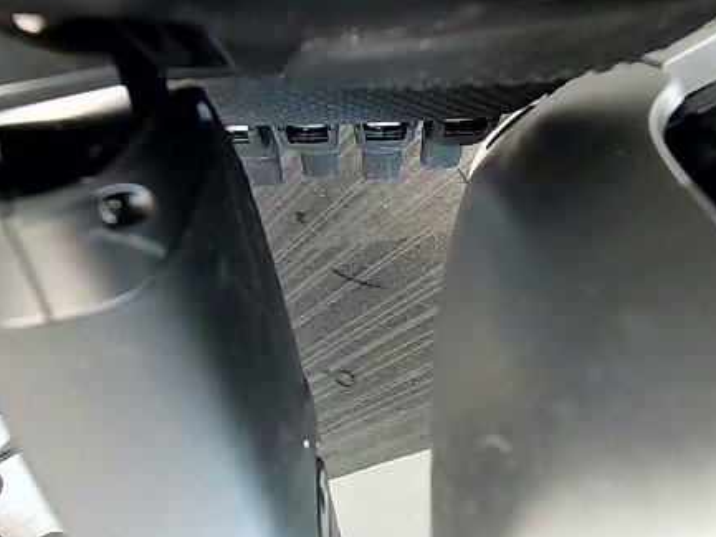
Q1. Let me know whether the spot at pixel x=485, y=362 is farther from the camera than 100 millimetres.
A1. no

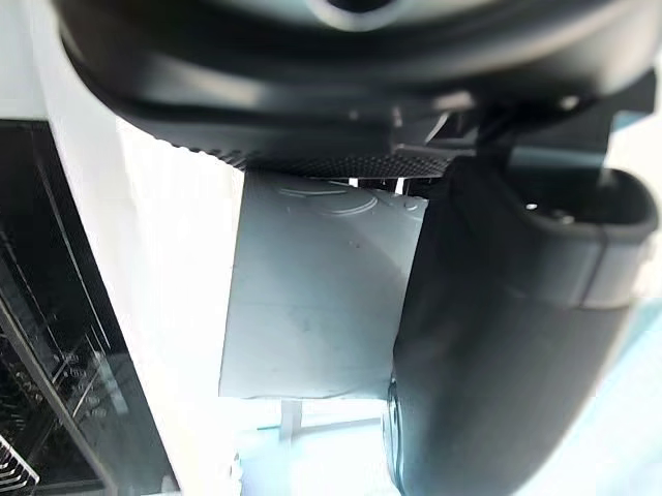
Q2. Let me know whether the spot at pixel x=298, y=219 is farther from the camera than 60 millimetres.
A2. yes

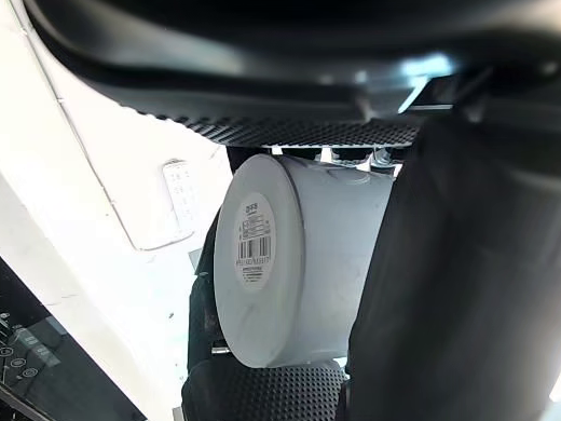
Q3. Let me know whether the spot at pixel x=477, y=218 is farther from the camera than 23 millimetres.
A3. yes

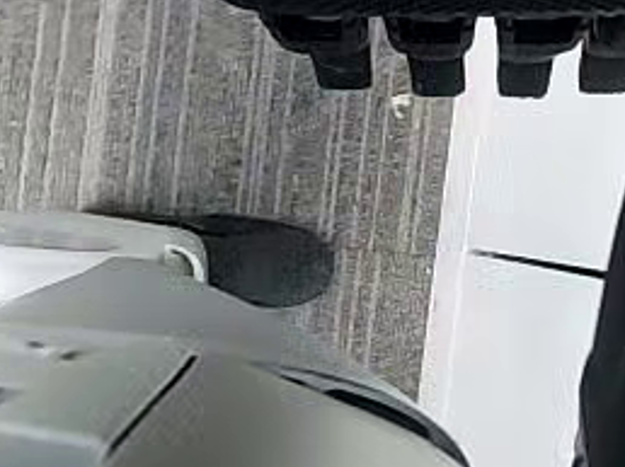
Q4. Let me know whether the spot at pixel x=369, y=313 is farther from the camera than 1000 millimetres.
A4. no

